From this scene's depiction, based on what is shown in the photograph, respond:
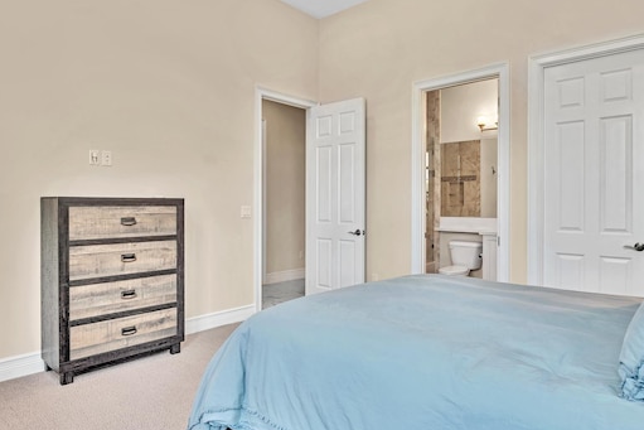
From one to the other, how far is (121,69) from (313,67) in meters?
2.15

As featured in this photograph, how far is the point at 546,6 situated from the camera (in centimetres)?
334

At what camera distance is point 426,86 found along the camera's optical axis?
4.07 m

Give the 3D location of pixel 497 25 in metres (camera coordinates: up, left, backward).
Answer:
(1.58, -1.47, -3.61)

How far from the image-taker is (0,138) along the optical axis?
9.45ft

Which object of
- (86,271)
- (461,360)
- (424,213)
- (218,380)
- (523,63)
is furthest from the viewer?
(424,213)

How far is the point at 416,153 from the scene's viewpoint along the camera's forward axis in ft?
13.6

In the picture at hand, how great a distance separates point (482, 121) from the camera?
5.53 metres

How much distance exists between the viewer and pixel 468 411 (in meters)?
0.99

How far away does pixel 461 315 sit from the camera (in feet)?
4.98

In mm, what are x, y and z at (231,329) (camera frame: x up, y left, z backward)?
(-1046, 819, -3960)

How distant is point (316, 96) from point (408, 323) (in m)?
3.97

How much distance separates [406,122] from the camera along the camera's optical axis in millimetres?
4217

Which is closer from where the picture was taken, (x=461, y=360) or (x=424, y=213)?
(x=461, y=360)

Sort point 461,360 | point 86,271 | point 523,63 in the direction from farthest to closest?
point 523,63, point 86,271, point 461,360

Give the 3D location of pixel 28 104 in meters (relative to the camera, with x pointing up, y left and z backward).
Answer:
(0.73, 1.95, -3.00)

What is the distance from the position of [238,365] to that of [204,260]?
2.52m

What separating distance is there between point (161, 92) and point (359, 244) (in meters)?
2.28

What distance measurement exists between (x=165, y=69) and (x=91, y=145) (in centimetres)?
91

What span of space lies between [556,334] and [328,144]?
12.1 ft

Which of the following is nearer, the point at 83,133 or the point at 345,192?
the point at 83,133

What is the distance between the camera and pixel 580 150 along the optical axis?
320 centimetres

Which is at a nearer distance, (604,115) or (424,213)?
(604,115)
